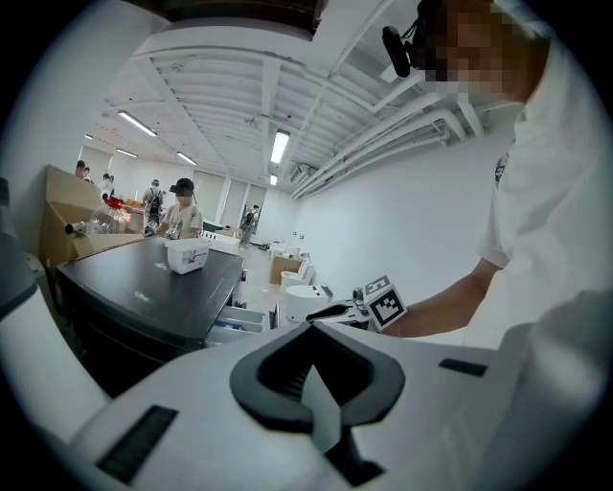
Operator: How much distance separates the camera from the drawer @ (235, 324)?
Robot: 0.34 m.
Operator: I want to know how far the spot at pixel (341, 262) is from the camera.
Robot: 2.14 m.
Operator: The spot at pixel (244, 124) further away than the spot at pixel (366, 124)?
Robot: Yes.
Operator: Any idea how far the drawer @ (235, 324) is from the spot at pixel (383, 198)?
Robot: 1.85 m.
Operator: Please verify whether the lens is less than 0.9 m from the spot at pixel (383, 198).
Robot: No.
